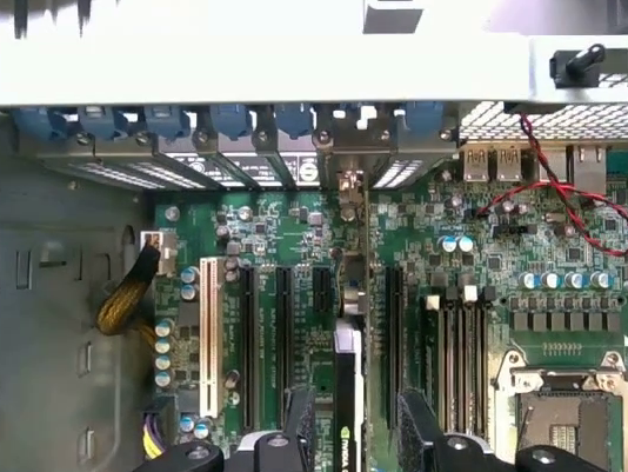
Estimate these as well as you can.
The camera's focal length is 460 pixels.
Determine whether pixel (188,185) is positioned at a distance of less than 10 cm from the camera. Yes or no? -> no
Determine whether the gpu located at (348,411) is positioned at a distance of less than 30 cm from the camera. Yes or no? -> yes
Determine whether the empty processor socket located at (562,419) is positioned at a distance of less than 11 cm from the camera. Yes or no? -> no
Determine whether pixel (541,261) is positioned at a distance of less than 50 cm from the camera. Yes or no? -> yes
Determine whether the green motherboard located at (461,260) is positioned at a distance of less than 12 cm from the camera. Yes or no? -> no
Determine whether pixel (379,157) is positioned at a distance of less than 30 cm from the camera. Yes or no? -> yes
I'm trying to figure out if pixel (159,95) or pixel (600,271) is closer to the camera. Which? -> pixel (159,95)
Distance of pixel (602,40) from the lens? -> approximately 11 cm
